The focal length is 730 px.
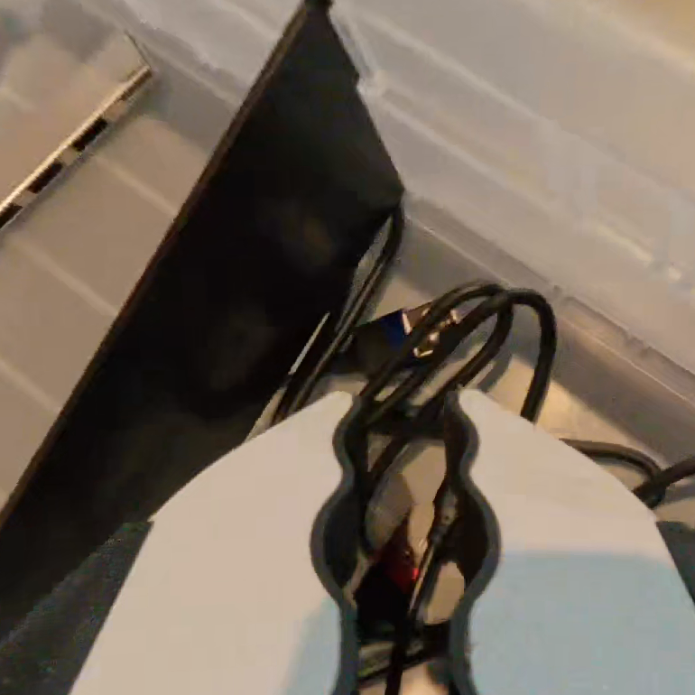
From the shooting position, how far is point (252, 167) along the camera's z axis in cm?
13.3

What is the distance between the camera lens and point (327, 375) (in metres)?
0.195

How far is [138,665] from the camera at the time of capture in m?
0.072

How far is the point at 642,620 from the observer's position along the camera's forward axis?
7.3 centimetres

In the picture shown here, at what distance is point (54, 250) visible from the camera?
234 millimetres

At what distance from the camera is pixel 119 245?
0.227 metres

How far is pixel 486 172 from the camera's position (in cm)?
14.7
